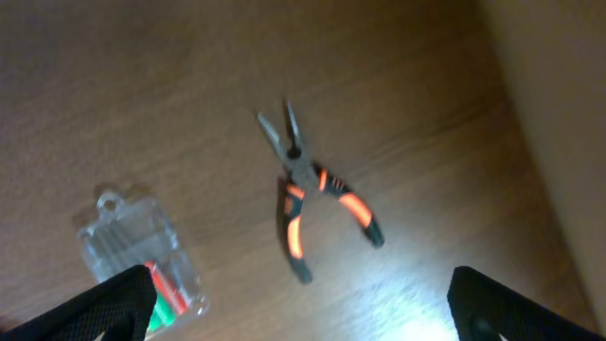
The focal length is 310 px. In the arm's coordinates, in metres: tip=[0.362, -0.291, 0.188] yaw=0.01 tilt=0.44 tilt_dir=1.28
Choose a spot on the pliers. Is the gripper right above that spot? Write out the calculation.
Pliers: at (310, 176)
Where the gripper would land: (272, 204)
Offset right in the picture ≈ 0.033 m
Offset up in the picture ≈ 0.027 m
Picture right, in the arm's axes = (cos(yaw), sin(yaw)) = (cos(0.01), sin(0.01)) = (1.000, 0.010)
Picture up, in the arm's axes = (-sin(yaw), cos(yaw)) = (-0.010, 1.000)
Move = offset right * picture right + offset up * picture up = 0.033 * (1.000, 0.010) + 0.027 * (-0.010, 1.000) = (0.033, 0.027) m
New position = tip + move = (0.362, -0.291) + (0.033, 0.027) = (0.395, -0.264) m
Distance to move = sqrt(0.033^2 + 0.027^2) = 0.043 m
Lined up (within 0.02 m)? 0.043 >= 0.02, so no
